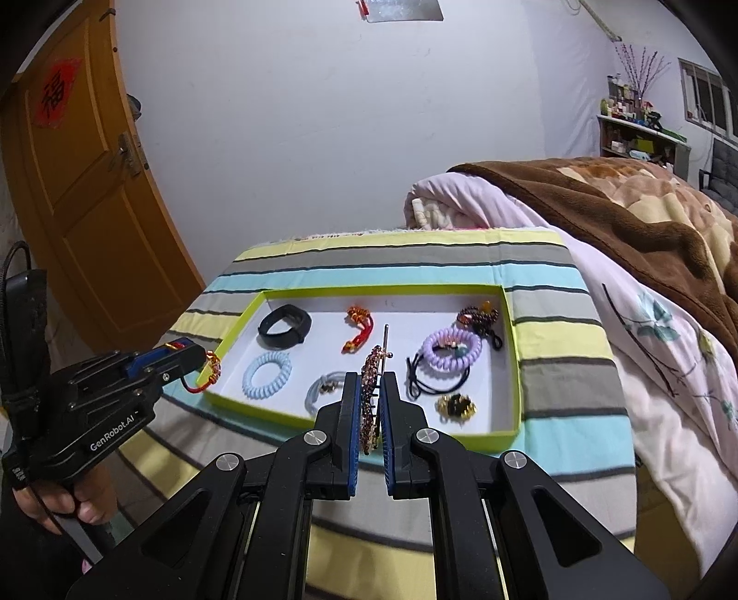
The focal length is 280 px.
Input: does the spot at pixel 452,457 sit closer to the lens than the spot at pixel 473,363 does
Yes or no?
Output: Yes
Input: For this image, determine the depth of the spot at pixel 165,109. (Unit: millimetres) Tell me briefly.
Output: 797 mm or so.
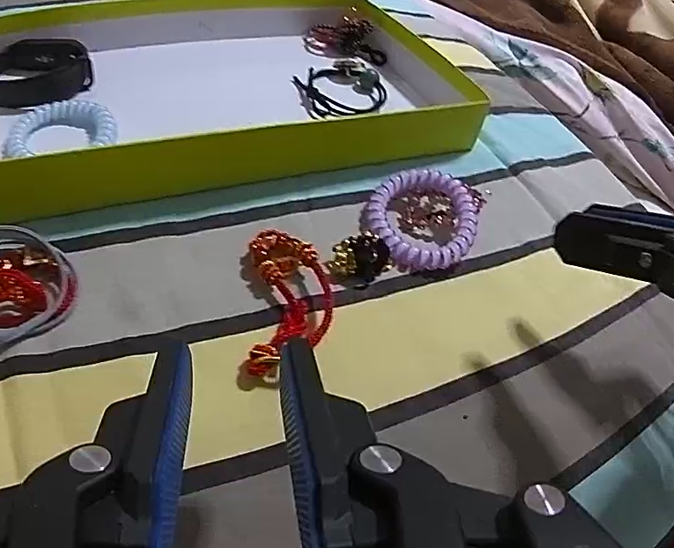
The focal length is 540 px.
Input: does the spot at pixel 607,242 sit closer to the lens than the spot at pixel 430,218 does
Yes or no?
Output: Yes
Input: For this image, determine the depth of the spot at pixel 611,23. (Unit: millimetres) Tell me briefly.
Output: 714 mm or so.
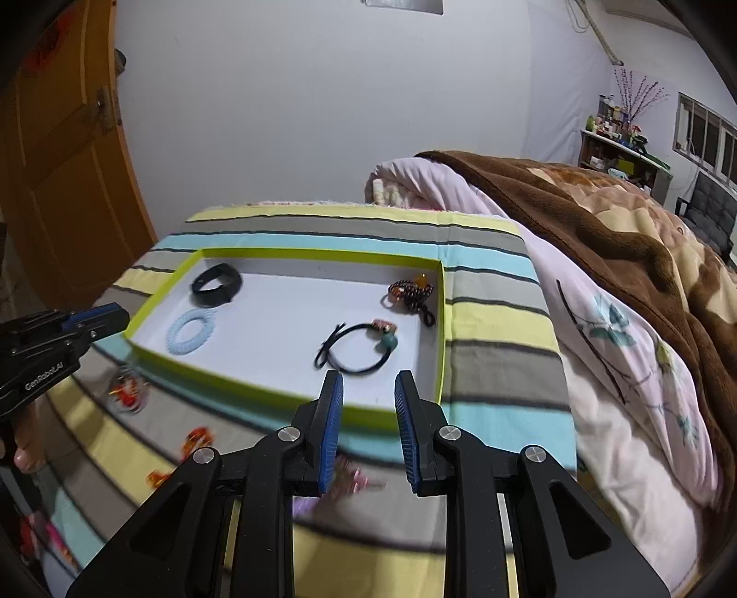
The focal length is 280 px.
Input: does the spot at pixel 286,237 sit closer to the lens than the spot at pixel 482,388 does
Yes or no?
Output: No
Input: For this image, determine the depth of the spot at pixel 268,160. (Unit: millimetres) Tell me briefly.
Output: 1116 mm or so.
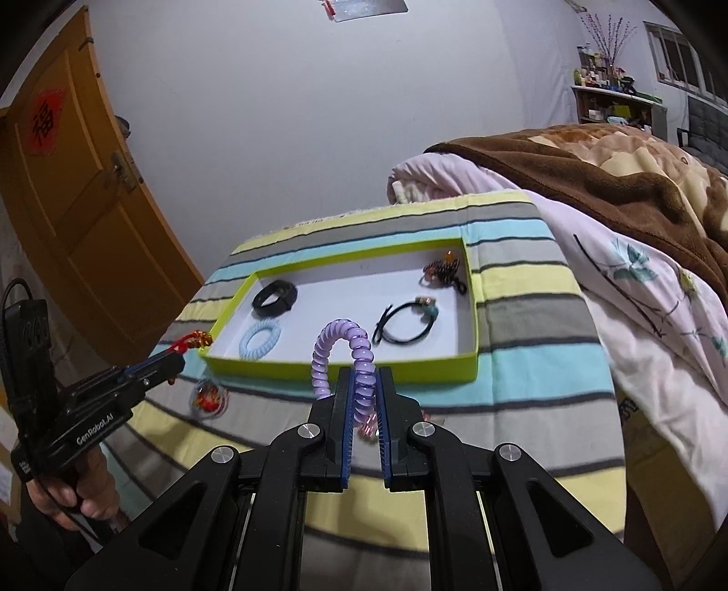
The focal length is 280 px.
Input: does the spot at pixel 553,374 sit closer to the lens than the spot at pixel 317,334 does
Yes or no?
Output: Yes
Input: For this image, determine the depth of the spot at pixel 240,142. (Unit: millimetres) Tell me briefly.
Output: 1062 mm or so.
